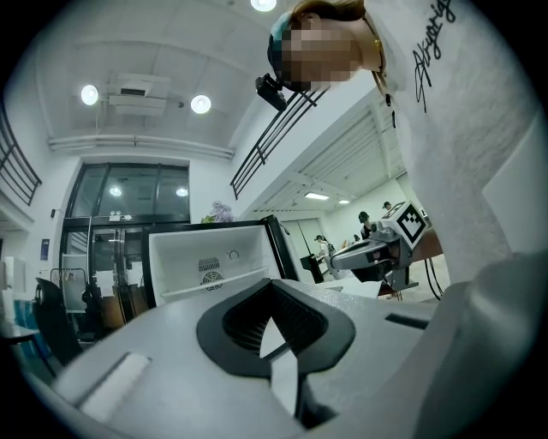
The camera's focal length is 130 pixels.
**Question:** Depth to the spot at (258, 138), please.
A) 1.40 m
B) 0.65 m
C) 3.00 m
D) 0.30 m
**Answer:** C)

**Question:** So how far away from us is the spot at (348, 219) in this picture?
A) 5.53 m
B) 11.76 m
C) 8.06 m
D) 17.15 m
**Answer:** A)

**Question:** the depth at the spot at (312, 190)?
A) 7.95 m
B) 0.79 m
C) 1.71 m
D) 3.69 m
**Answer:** D)

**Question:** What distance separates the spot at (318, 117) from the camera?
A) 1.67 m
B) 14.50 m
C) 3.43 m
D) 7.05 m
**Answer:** A)

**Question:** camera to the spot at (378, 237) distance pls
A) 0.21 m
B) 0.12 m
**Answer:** A)

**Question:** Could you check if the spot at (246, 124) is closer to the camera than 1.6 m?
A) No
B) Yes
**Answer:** A)

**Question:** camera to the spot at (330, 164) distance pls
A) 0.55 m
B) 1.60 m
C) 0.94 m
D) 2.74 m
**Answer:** D)

